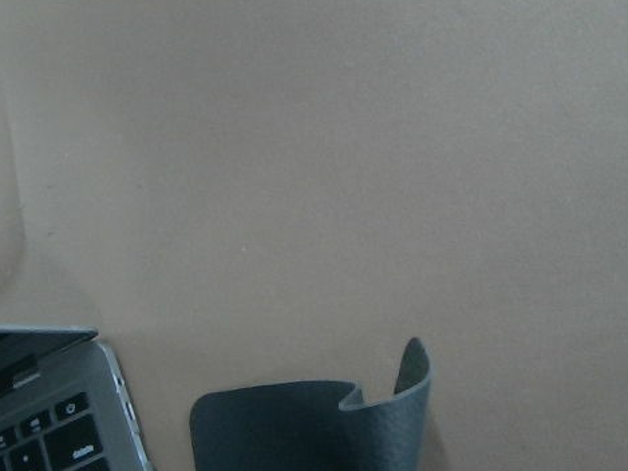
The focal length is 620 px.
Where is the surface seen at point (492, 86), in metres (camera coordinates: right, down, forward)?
(0.065, -0.055, 0.225)

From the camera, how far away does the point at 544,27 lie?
0.726 ft

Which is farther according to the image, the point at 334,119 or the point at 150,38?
the point at 150,38

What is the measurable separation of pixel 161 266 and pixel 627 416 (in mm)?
184

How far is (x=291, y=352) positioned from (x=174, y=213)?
78 millimetres

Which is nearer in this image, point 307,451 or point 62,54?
point 307,451

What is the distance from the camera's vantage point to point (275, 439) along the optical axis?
0.768 feet

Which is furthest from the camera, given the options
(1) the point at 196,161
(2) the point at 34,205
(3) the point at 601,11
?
(2) the point at 34,205

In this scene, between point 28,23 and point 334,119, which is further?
point 28,23

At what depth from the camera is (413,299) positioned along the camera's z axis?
0.736 feet

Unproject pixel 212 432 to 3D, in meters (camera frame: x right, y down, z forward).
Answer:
(-0.040, 0.077, 0.242)

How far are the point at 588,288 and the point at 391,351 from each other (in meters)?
0.072

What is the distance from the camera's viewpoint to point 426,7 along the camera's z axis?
23.7 centimetres

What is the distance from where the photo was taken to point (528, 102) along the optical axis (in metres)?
0.220

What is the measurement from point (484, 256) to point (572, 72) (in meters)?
0.072

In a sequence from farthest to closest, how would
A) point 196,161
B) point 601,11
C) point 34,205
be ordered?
point 34,205 → point 196,161 → point 601,11

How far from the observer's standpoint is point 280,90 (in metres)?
0.253

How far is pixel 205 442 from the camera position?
24.3 centimetres

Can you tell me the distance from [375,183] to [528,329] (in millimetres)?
77

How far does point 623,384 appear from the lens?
198 mm

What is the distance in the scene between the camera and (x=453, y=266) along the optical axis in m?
0.221

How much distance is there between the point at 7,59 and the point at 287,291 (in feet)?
0.600

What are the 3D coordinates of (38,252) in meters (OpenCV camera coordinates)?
(-0.124, 0.008, 0.283)
